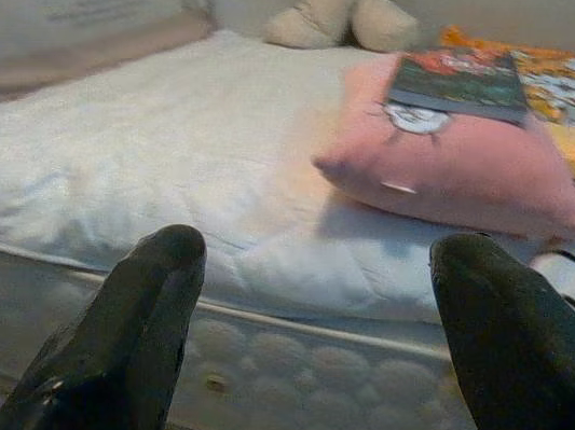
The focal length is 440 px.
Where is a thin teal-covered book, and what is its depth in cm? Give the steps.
Location: (468, 81)
Endpoints: (398, 68), (522, 89)
Size in pixels = √((522 − 398)² + (89 − 68)²) = 126 px
Actual size ≈ 13.9 cm
Distance from the camera = focal length × actual size ÷ size in pixels = 440 × 13.9 ÷ 126 = 48.5 cm
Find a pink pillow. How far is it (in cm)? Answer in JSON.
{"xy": [481, 172], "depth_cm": 41.4}
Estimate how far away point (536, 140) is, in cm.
43.8
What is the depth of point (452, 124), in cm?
44.2
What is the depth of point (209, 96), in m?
0.872
